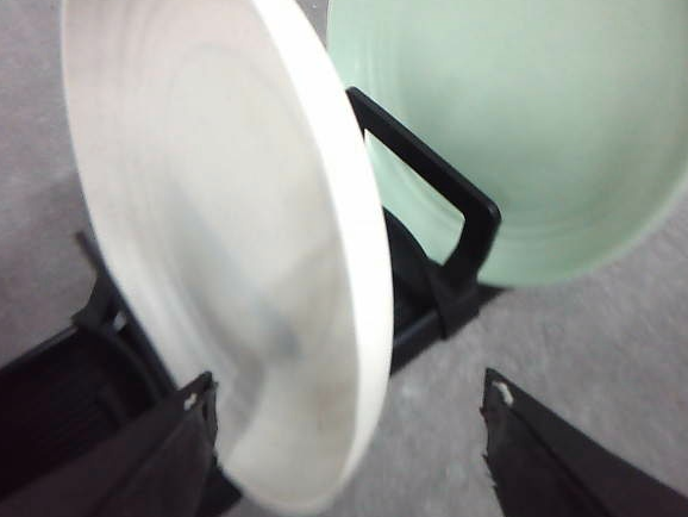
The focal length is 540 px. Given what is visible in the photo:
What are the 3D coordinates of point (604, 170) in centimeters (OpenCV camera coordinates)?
(11.7, -3.9, 24.3)

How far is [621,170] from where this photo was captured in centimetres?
23.7

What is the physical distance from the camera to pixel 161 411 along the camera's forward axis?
10.5cm

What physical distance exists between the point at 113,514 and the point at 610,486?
0.07 meters

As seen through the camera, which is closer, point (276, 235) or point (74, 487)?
point (74, 487)

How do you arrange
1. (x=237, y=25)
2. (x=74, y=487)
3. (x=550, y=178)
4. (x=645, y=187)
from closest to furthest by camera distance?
1. (x=74, y=487)
2. (x=237, y=25)
3. (x=645, y=187)
4. (x=550, y=178)

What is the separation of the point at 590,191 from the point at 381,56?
143 mm

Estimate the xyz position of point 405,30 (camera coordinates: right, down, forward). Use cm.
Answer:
(3.4, -12.6, 30.0)

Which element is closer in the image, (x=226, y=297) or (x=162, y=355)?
(x=226, y=297)

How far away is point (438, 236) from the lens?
315 mm

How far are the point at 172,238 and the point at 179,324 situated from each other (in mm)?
49

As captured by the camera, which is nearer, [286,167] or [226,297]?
[286,167]

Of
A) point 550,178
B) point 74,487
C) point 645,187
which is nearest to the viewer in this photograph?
point 74,487

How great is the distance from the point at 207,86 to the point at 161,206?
0.287 feet

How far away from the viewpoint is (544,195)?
0.879ft

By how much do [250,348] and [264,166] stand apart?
9.3cm

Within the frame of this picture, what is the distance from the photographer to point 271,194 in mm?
192

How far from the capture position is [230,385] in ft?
0.87

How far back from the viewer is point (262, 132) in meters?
0.18

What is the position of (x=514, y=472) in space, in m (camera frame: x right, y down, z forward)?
(0.033, 0.042, 0.106)

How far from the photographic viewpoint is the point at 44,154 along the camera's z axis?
0.43m

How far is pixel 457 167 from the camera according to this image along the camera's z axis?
30.1 centimetres

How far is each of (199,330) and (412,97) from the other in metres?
0.17
